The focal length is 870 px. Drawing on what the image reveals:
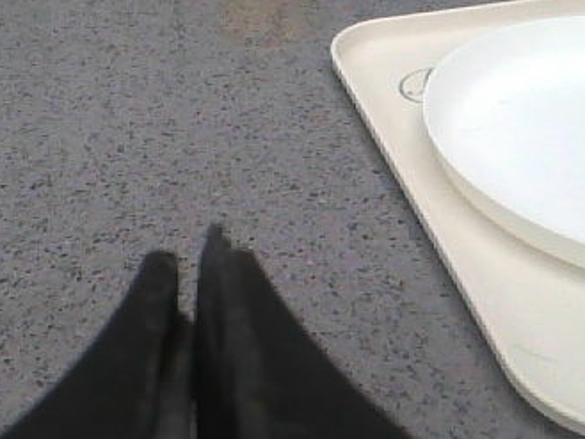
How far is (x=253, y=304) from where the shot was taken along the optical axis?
0.098 meters

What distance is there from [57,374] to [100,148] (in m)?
0.132

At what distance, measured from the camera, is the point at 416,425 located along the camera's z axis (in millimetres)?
282

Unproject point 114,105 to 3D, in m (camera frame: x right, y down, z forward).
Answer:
(-0.088, -0.056, 0.424)

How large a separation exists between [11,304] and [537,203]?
20.9 cm

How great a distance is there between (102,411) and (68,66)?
16.01 inches

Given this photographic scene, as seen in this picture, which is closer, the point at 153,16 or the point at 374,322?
the point at 374,322

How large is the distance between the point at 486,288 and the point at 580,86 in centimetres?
15.5

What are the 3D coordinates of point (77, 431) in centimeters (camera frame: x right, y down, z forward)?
(-1.8, 1.7, 7.3)

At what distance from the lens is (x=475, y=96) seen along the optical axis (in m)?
0.419

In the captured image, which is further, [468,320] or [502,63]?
[502,63]

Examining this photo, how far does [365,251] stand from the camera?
0.343 metres

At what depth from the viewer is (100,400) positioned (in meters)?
0.078

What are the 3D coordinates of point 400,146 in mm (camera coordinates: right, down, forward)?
(48, -33, 394)

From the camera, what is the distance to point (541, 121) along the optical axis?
1.339ft

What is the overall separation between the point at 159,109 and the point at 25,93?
0.073 meters

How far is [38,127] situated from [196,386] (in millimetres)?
330

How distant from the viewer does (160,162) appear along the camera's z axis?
38.7 centimetres

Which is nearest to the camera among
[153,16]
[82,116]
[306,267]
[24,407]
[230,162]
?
[24,407]

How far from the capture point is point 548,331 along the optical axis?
312 millimetres

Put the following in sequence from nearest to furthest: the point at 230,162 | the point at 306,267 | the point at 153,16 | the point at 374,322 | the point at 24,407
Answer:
the point at 24,407 < the point at 374,322 < the point at 306,267 < the point at 230,162 < the point at 153,16

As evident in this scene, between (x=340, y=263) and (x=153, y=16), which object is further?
(x=153, y=16)

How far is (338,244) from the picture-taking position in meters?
0.346
